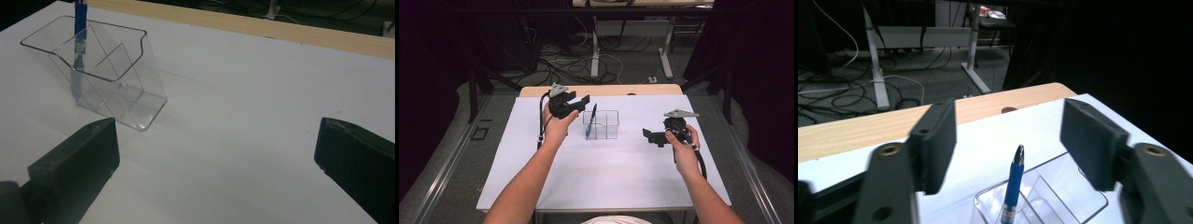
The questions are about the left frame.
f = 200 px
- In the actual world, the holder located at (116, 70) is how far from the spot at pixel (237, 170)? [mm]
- 173 millimeters
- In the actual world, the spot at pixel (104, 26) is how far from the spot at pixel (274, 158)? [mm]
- 231 millimeters
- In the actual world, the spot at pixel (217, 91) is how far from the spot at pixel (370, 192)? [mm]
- 218 millimeters
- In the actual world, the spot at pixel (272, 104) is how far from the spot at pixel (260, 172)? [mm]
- 92 millimeters
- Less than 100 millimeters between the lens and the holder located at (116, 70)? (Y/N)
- N
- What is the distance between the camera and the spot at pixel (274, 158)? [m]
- 0.212 meters
